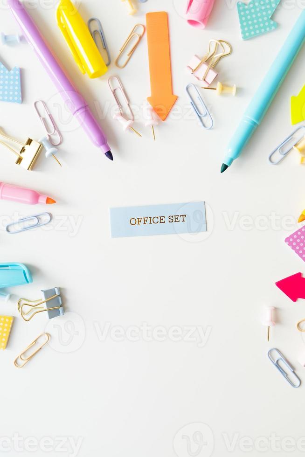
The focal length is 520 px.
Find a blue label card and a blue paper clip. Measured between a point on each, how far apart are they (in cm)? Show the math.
Blue label card: at (157, 219), depth ≈ 30.6 cm
Blue paper clip: at (101, 35), depth ≈ 29.7 cm
Gap in the image plane ≈ 11.1 cm
Depth gap = 30.6 - 29.7 = 0.9 cm
Straight-line distance = √(gap in the image plane² + depth gap²) = √(11.1² + 0.9²) = 11.1 cm
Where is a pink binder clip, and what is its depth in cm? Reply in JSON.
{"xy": [209, 61], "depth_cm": 29.7}
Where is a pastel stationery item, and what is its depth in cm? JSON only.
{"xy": [160, 64], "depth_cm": 29.8}
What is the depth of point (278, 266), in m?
0.304
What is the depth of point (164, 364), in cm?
31.0
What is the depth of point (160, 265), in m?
0.308
